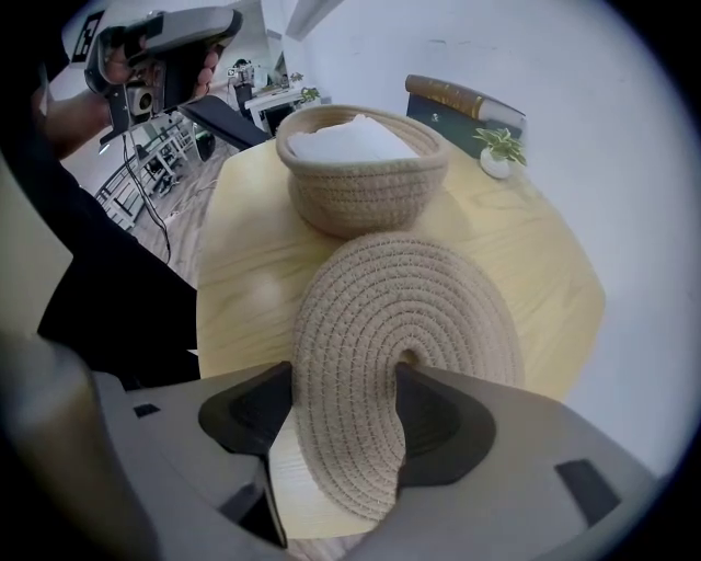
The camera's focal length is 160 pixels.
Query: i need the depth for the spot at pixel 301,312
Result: about 103mm
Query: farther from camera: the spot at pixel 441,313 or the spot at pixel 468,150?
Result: the spot at pixel 468,150
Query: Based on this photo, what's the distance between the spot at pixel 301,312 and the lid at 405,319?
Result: about 66mm
